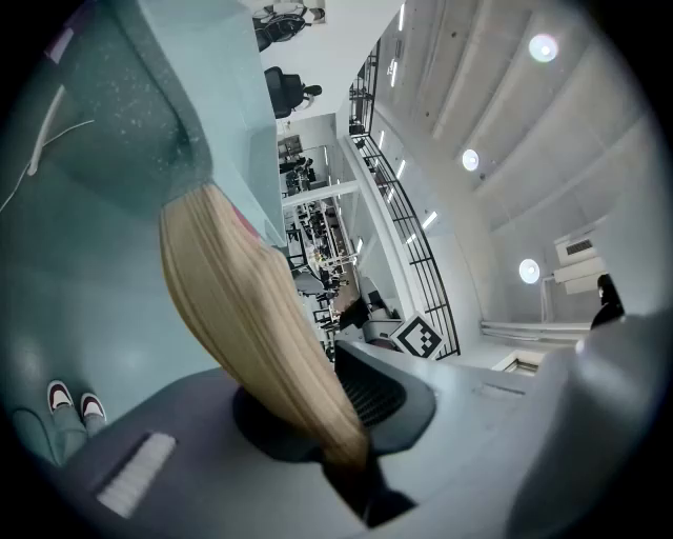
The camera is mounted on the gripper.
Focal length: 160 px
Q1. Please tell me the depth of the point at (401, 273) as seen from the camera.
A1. Roughly 3.665 m from the viewpoint.

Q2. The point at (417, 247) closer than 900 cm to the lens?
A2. yep

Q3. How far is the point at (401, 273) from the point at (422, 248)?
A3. That's roughly 0.993 m.

